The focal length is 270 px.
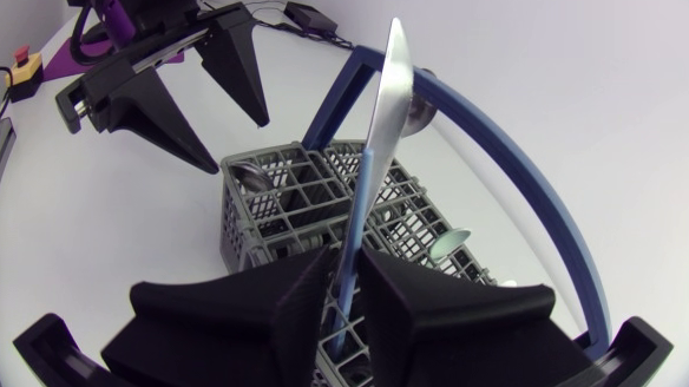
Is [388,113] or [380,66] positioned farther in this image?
[380,66]

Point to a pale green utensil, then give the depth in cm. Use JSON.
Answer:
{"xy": [458, 242], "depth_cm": 17.2}

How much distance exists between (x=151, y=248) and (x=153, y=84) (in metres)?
0.167

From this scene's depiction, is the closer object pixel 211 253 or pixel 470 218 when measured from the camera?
pixel 211 253

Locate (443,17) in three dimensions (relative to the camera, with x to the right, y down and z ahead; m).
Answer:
(0.256, -0.455, 0.553)

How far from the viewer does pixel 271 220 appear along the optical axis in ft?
0.474

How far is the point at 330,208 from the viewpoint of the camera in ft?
0.558

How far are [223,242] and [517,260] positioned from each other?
49.4cm

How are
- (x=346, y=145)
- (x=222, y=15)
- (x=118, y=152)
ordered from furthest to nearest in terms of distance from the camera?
(x=118, y=152) > (x=346, y=145) > (x=222, y=15)

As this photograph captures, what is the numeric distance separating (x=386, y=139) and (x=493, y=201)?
0.529m

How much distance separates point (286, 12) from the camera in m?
0.864

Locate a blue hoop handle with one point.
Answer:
(512, 159)

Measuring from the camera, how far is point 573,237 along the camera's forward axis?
0.073m

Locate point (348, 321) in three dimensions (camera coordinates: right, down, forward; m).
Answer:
(0.002, 0.064, 0.123)

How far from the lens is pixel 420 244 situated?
18.0 centimetres

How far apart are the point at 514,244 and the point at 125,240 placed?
2.030 ft

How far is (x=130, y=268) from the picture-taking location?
0.180 meters

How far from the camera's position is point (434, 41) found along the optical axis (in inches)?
23.41

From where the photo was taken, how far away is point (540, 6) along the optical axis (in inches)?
13.76

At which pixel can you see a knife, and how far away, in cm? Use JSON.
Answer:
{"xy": [375, 137], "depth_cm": 10.8}
